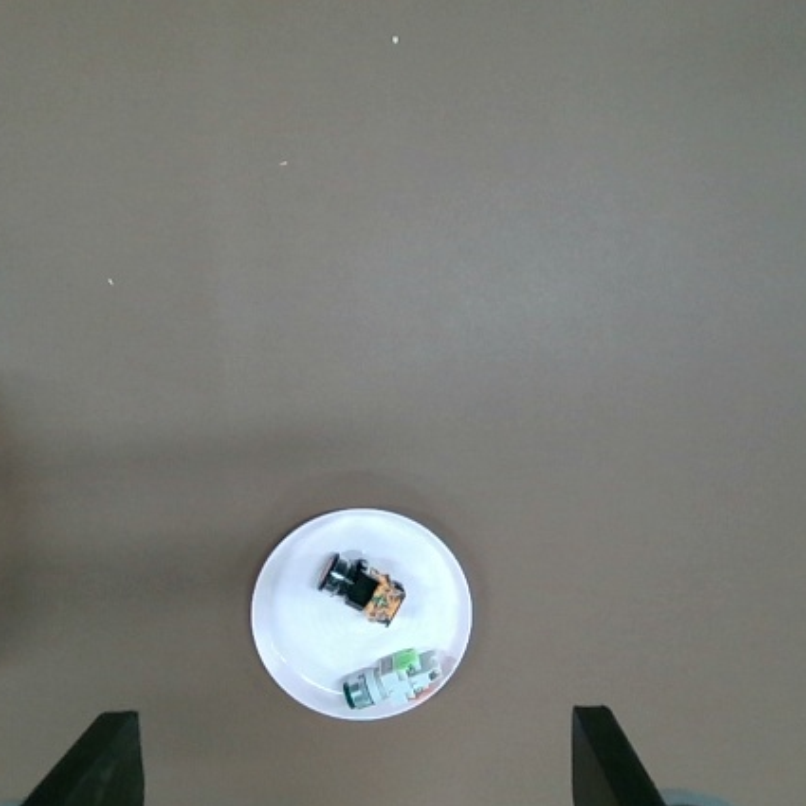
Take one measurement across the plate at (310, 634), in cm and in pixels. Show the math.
True size: about 18.5 cm
Edge pixels: (253, 614), (471, 614)
Size in pixels = 471 - 253 = 218 px
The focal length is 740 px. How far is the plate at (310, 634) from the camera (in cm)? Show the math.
Depth = focal length * true size / size in pixels = 740 * 18.5 / 218 = 62.8 cm
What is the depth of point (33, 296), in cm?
58.7
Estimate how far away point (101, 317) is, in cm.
59.1
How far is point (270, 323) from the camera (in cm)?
59.8
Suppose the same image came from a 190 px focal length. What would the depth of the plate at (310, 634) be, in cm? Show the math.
Depth = focal length * true size / size in pixels = 190 * 18.5 / 218 = 16.1 cm
